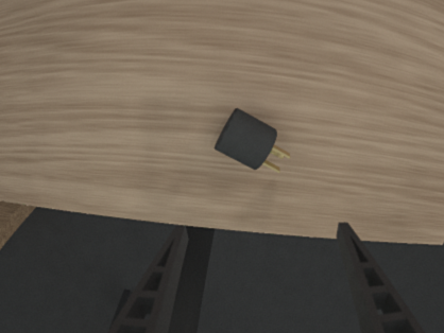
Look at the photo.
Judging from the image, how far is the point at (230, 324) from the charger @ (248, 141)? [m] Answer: 1.904
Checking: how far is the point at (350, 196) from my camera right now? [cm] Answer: 23.1
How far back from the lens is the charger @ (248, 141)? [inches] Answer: 7.3
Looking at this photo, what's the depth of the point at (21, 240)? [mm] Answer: 1649
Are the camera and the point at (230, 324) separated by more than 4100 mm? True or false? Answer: false
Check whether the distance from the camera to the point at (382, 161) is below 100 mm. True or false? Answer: false
